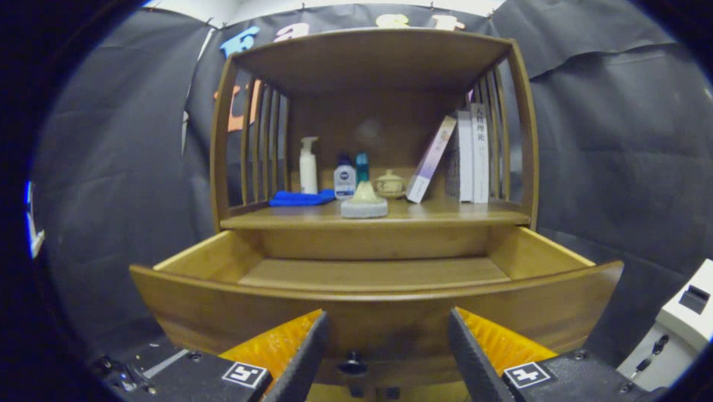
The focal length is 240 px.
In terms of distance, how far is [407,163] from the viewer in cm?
67.9

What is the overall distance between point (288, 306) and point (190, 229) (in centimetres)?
120.3

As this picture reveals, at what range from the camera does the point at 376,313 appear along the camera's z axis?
13.5 cm

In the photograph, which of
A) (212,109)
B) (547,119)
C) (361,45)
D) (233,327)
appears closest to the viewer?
(233,327)

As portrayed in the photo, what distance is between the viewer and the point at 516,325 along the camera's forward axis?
0.409ft

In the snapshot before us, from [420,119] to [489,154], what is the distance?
25.7 centimetres

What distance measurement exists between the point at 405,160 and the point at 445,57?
13.91 inches

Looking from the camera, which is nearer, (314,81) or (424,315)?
(424,315)

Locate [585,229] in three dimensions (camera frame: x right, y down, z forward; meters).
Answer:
(0.828, 0.102, 0.582)

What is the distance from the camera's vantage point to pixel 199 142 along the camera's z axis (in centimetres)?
102.6

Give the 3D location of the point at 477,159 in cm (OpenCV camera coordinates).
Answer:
(26.7, -11.2, 49.1)

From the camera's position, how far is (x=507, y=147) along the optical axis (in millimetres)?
395

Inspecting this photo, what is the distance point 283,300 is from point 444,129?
0.51 meters

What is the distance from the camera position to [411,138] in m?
0.67

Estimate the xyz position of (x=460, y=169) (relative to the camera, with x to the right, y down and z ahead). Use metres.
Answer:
(0.228, -0.083, 0.506)

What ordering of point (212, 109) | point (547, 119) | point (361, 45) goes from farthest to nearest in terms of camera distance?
point (212, 109) > point (547, 119) > point (361, 45)

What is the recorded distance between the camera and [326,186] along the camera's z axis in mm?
718

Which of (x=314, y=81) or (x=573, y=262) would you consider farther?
(x=314, y=81)

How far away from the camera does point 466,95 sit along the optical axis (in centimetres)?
60.4

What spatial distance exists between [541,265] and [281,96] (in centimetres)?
79.0

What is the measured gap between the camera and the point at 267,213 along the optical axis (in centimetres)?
46.3

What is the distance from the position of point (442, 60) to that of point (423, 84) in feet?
0.50

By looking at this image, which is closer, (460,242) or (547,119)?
(460,242)
